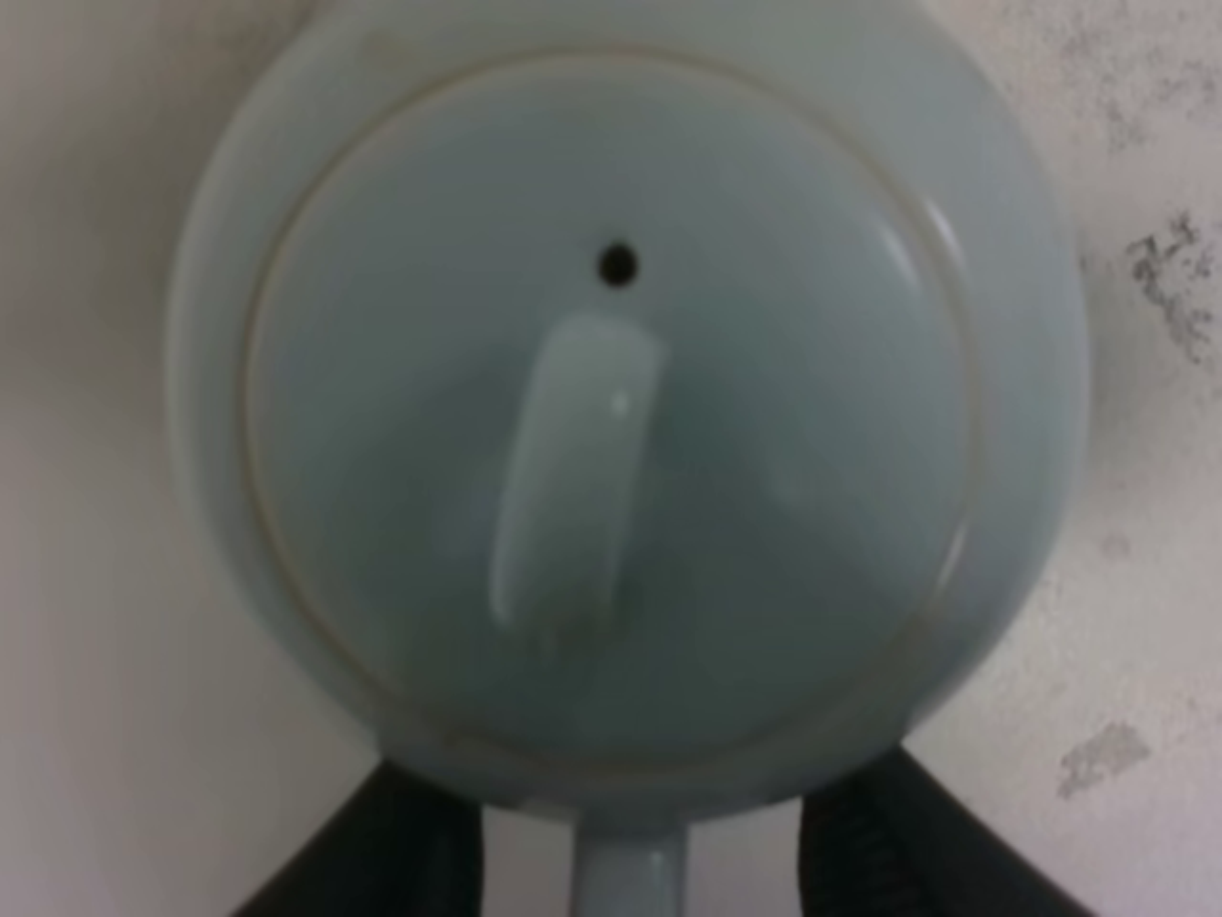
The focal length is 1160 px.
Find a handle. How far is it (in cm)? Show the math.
Position in the image: (592, 392)
Edges: (540, 635), (608, 317)
Size in the image = √((608 − 540)² + (635 − 317)²) = 325 px
Actual size ≈ 2.0 cm
Distance = focal length × actual size / size in the image = 1160 × 2.0 / 325 = 7.1 cm
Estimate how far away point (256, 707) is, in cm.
16.5
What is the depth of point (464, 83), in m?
0.07
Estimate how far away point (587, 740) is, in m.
0.07
